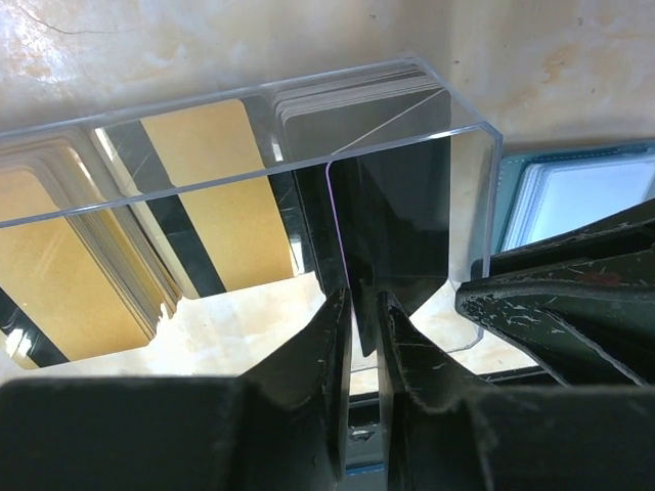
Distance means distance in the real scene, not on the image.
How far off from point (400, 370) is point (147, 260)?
0.137m

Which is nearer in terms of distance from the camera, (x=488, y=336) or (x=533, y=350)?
(x=533, y=350)

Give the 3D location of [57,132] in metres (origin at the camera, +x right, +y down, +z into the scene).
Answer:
(-0.094, -0.040, 0.161)

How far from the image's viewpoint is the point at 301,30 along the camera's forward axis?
14.9cm

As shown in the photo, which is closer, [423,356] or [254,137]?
[423,356]

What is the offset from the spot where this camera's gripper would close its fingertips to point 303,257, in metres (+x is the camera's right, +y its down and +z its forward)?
(-0.022, -0.014, 0.052)

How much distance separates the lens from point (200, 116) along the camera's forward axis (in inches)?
6.32

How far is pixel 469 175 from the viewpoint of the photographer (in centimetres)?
19.1

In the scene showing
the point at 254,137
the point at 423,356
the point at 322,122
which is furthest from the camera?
the point at 254,137

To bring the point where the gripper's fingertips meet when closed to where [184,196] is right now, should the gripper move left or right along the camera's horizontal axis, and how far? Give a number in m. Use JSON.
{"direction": "left", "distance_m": 0.066}

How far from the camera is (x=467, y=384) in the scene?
0.234 ft

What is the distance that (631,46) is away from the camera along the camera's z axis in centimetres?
16.3

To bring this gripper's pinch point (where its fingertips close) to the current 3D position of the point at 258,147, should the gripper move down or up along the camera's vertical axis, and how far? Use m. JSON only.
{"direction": "up", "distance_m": 0.055}

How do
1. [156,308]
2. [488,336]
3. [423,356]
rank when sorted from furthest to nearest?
[488,336] > [156,308] > [423,356]

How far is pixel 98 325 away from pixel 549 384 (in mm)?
295

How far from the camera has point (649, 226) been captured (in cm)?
10.4

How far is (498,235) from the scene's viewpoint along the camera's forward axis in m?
0.210

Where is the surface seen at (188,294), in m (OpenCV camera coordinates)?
(-0.063, 0.022, 0.209)

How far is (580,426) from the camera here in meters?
0.030

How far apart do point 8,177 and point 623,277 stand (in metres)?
0.174

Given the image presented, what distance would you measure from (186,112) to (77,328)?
97 mm

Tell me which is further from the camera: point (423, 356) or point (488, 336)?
point (488, 336)

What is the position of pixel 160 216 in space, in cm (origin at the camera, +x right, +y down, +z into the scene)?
(-6.6, -1.2, 18.0)

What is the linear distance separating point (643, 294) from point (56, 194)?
0.551 feet

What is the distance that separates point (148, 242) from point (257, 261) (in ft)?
0.146

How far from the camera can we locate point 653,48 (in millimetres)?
164

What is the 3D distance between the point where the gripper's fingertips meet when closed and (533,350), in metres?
0.058
